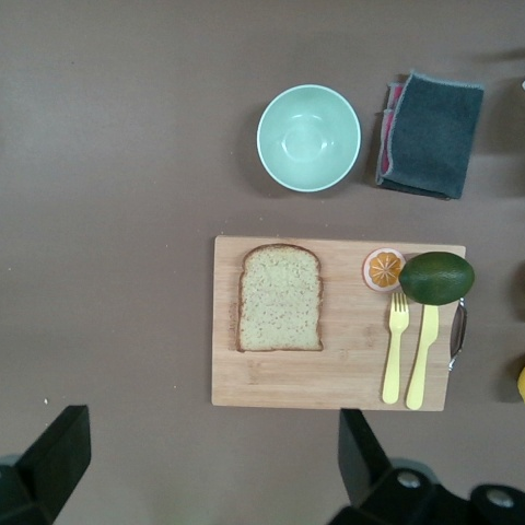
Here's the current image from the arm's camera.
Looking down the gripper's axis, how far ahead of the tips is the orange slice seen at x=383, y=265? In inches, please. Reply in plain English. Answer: The approach-axis offset between the TCP and the orange slice seen at x=383, y=265 is 15.3 in.
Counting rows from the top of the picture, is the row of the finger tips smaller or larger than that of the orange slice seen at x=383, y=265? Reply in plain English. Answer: The row number is larger for the finger tips.
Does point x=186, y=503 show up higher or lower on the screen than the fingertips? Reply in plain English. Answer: In the camera image, point x=186, y=503 appears lower than the fingertips.
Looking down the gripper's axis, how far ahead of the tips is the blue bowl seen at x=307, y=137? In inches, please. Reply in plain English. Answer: The approach-axis offset between the TCP and the blue bowl seen at x=307, y=137 is 15.1 in.
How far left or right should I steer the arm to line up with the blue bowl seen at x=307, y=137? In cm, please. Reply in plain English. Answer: The left/right gap between the gripper fingers and the blue bowl seen at x=307, y=137 measures 9.1 cm to the right.
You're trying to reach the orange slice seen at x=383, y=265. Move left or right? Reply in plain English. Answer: The side of the gripper that the orange slice seen at x=383, y=265 is on is the right.
